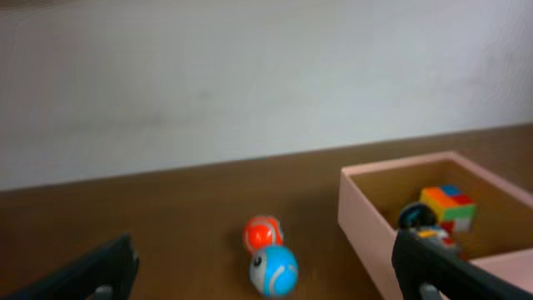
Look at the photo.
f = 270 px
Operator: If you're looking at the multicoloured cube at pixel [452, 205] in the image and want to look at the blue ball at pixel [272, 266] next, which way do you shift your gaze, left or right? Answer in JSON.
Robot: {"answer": "left"}
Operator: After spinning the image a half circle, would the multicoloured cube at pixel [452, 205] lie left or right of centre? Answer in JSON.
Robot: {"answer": "left"}
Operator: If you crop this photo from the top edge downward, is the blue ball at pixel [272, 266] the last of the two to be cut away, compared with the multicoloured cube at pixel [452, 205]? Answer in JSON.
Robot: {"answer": "yes"}
